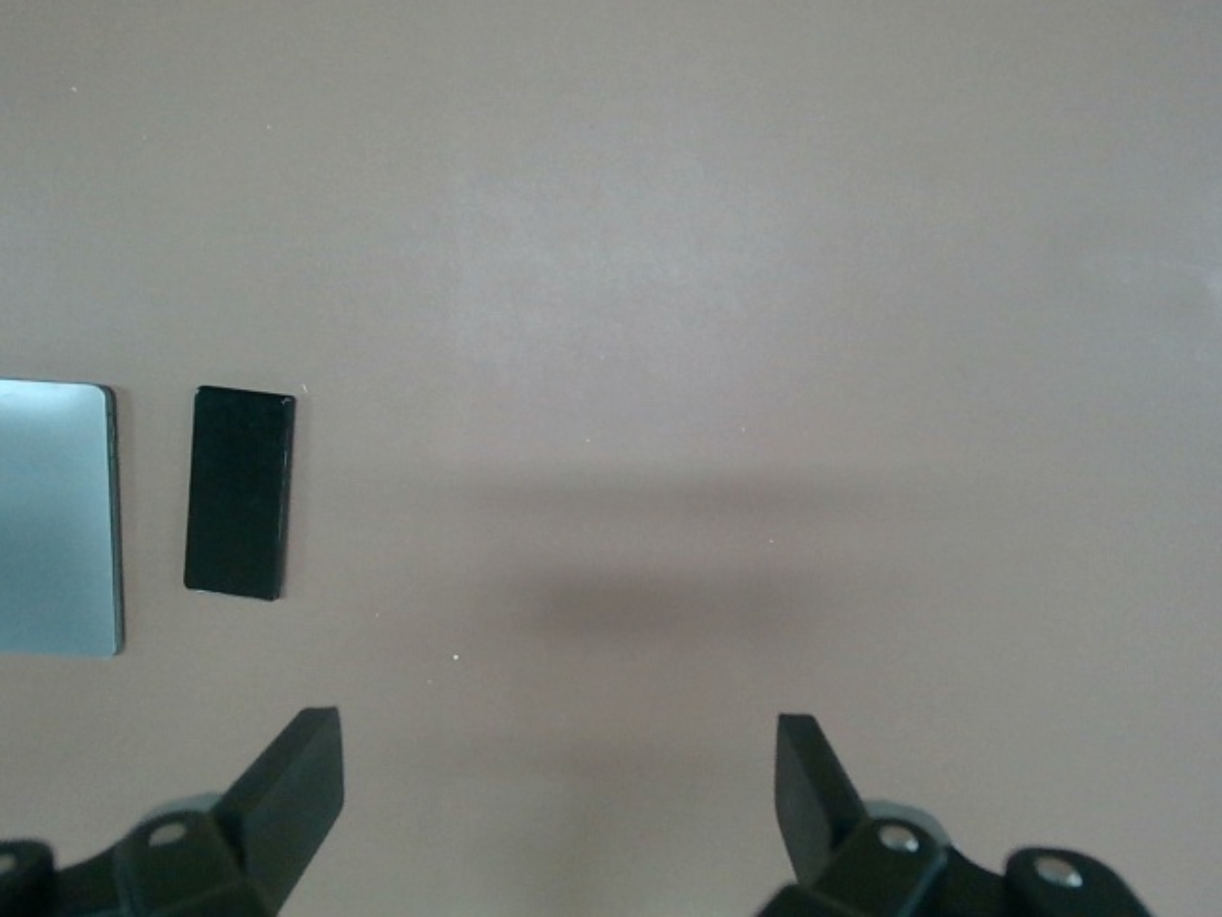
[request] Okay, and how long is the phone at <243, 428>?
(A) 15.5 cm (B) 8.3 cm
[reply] (A)
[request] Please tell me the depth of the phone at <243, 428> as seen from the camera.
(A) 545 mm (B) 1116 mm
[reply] (A)
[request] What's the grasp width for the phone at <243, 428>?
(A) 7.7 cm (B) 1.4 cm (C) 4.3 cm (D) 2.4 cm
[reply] (A)
